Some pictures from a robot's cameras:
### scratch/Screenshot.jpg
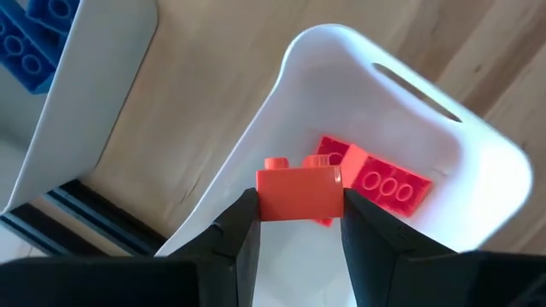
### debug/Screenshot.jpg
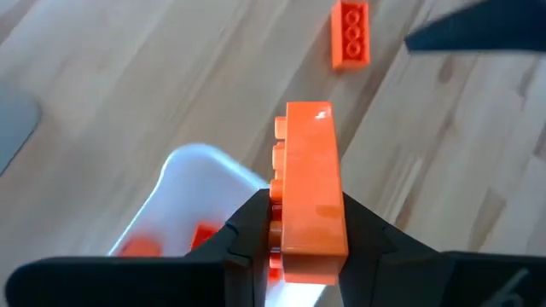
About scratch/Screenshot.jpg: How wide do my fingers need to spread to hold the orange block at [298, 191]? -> 1.8 centimetres
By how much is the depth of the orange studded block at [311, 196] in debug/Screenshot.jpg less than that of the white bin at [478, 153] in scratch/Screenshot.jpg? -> 11.2 centimetres
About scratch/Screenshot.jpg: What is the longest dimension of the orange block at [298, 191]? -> 3.0 centimetres
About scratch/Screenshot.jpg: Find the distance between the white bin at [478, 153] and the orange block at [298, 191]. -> 17.0 centimetres
